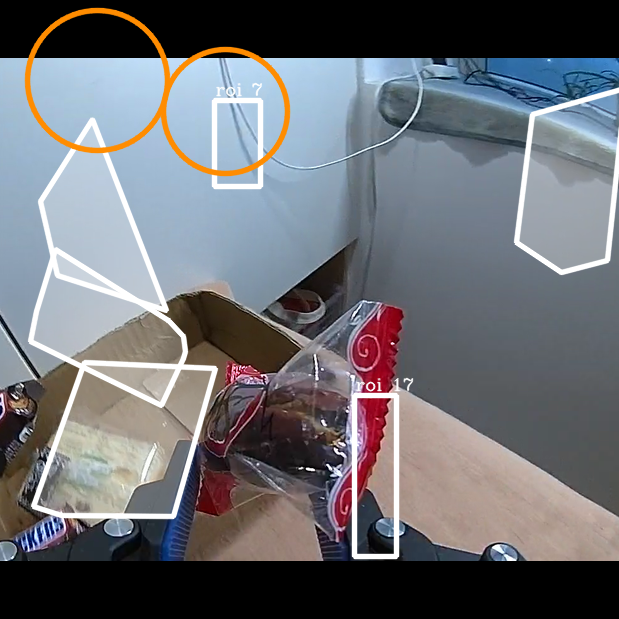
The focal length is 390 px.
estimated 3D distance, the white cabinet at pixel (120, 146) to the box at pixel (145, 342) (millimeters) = 193
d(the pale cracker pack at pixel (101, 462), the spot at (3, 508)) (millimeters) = 110
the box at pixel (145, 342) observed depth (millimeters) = 318
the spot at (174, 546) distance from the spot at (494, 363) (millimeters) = 766
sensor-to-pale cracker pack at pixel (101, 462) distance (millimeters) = 216
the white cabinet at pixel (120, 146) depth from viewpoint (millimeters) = 320
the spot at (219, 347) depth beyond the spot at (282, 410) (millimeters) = 273
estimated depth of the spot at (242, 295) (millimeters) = 563
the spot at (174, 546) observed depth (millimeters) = 69
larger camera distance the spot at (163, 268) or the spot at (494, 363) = spot at (494, 363)
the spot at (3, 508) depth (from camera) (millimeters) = 200
